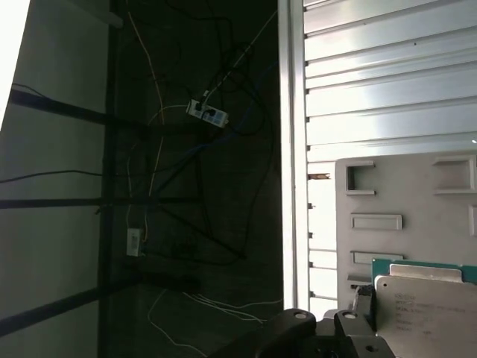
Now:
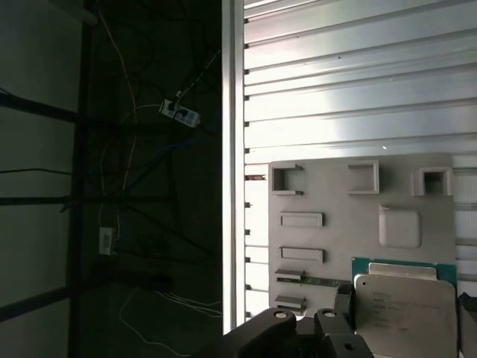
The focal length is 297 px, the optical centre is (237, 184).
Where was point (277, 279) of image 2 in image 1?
[351, 286]
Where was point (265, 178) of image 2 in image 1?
[330, 177]
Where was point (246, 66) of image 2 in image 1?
[306, 58]
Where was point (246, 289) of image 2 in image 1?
[310, 296]
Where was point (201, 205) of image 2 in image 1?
[230, 206]
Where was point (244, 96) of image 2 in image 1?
[305, 90]
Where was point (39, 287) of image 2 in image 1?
[71, 288]
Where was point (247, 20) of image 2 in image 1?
[306, 8]
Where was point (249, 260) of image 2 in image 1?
[312, 265]
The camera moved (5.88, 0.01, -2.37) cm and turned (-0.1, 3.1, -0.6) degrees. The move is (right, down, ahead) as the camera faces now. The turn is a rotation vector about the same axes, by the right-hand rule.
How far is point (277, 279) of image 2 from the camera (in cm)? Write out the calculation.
Same point in image 1: (351, 286)
Lens distortion: small
Corrected for the turn = (351, 286) rotated by (0.1, -3.1, 0.6) degrees = (332, 285)
Shift in x = 332 − 277 = 55 px
Pixels from centre = 332 − 237 = 95 px
Depth = (focal length × move right − pixels from centre × move ahead) / shift = (297 × 5.88 − 95 × (-2.37)) / 55 = (1746.36 − (-225.15)) / 55 = 1971.51 / 55 = 35.8 cm
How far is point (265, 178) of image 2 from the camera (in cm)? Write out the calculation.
Same point in image 1: (330, 177)
Lens distortion: small
Corrected for the turn = (330, 177) rotated by (0.1, -3.1, 0.6) degrees = (313, 177)
Shift in x = 313 − 265 = 48 px
Pixels from centre = 313 − 237 = 76 px
Depth = (focal length × move right − pixels from centre × move ahead) / shift = (297 × 5.88 − 76 × (-2.37)) / 48 = (1746.36 − (-180.12)) / 48 = 1926.48 / 48 = 40.1 cm
